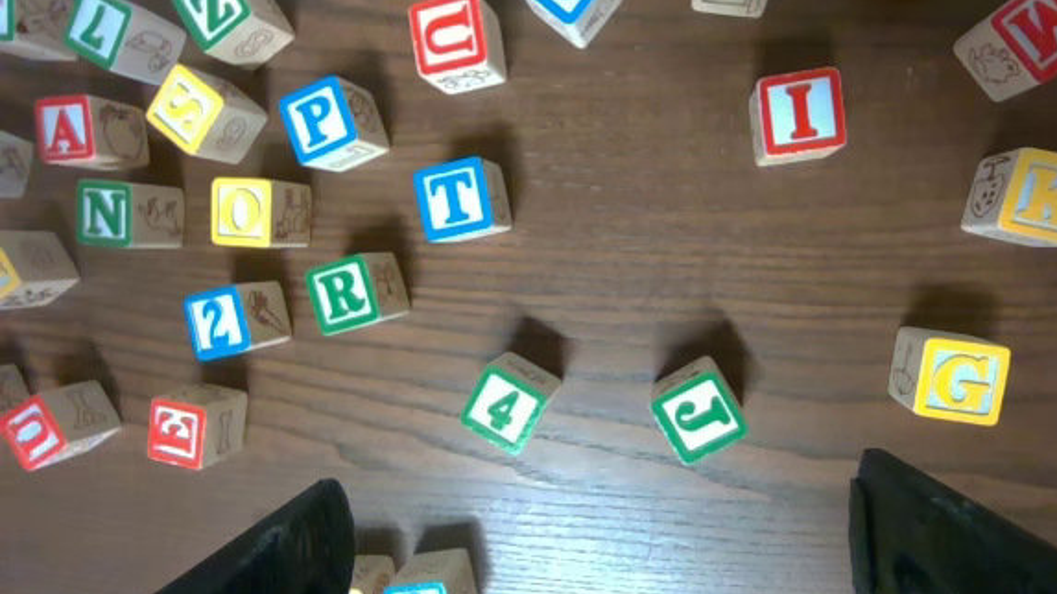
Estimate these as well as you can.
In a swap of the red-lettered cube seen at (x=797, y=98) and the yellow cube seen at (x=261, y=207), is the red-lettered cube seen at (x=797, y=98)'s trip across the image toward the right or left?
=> left
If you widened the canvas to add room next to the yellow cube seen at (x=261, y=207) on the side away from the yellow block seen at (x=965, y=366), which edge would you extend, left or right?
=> left
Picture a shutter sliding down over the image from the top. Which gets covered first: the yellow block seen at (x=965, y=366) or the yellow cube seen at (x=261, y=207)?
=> the yellow cube
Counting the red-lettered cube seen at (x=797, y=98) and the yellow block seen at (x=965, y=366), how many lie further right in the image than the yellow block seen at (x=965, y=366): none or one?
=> none
